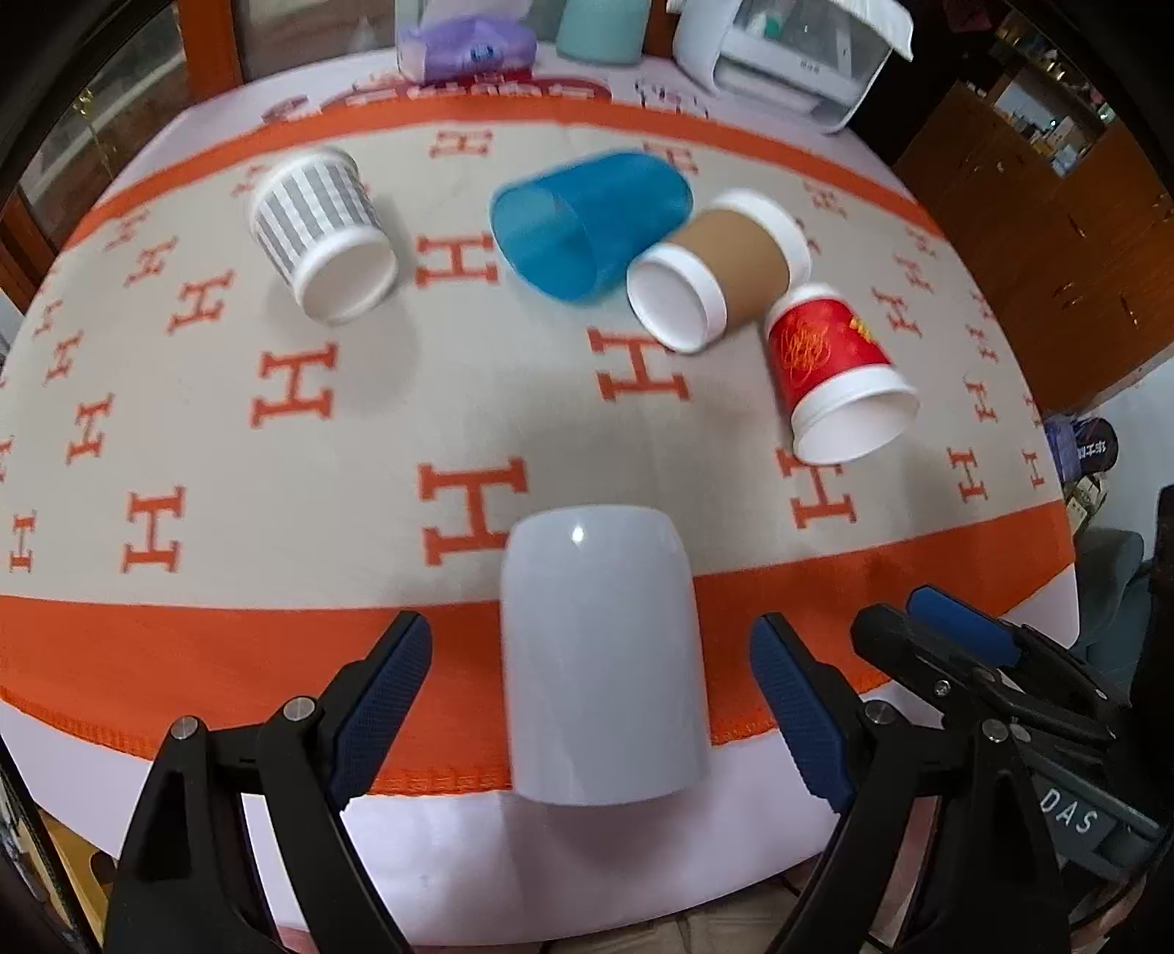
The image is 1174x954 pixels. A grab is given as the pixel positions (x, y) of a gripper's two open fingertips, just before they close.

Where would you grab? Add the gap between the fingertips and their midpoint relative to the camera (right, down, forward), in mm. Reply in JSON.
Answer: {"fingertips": [[470, 660], [710, 639]], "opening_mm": 85, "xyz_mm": [4, 53, 148]}

